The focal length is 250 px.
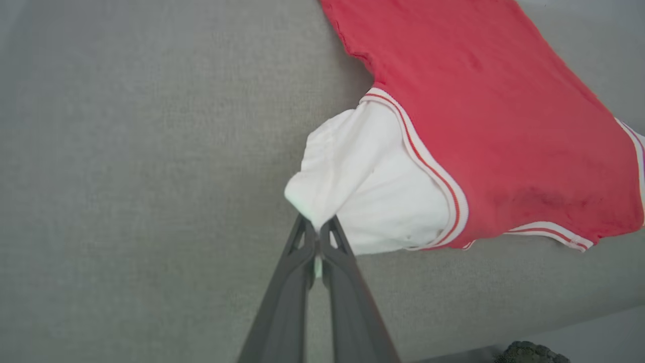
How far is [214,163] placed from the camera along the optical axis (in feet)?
0.685

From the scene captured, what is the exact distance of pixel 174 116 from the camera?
20.4cm

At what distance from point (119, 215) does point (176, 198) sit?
0.167ft

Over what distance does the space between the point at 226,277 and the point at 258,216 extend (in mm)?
56

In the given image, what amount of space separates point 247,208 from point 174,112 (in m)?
0.101

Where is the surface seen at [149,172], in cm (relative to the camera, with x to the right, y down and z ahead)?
(-15.2, -0.1, 21.4)

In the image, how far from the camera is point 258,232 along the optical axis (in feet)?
0.706

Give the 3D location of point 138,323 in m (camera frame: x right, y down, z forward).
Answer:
(-0.145, 0.119, 0.188)

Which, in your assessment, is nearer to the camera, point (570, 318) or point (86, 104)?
point (86, 104)

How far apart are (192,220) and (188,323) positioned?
0.082 m

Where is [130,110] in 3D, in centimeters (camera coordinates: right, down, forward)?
(-15.7, -5.2, 19.7)

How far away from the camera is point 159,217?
0.211 metres

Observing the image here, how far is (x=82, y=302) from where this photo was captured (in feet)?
0.614

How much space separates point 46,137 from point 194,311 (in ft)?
0.665

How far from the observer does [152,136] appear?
0.670 feet

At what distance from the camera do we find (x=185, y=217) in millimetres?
213

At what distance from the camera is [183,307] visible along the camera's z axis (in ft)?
0.639

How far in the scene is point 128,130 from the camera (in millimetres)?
200

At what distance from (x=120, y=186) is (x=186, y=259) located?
8.9 cm
